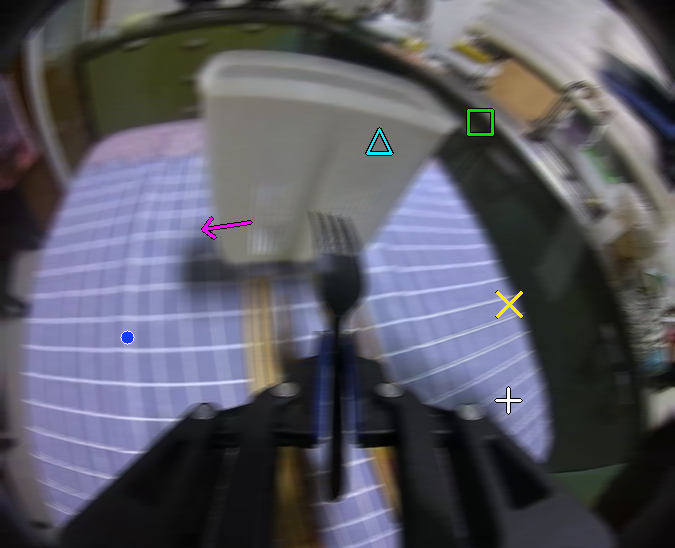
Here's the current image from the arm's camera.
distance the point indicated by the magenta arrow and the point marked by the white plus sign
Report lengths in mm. Somewhere around 407 mm.
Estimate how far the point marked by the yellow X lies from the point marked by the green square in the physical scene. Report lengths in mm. The distance is about 612 mm.
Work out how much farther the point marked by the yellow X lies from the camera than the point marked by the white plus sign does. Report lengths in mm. The gap is 76 mm.
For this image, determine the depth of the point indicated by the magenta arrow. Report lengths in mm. 240 mm from the camera.
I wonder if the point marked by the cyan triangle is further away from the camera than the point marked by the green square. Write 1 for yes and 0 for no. 0
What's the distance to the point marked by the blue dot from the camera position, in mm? It's about 169 mm away.
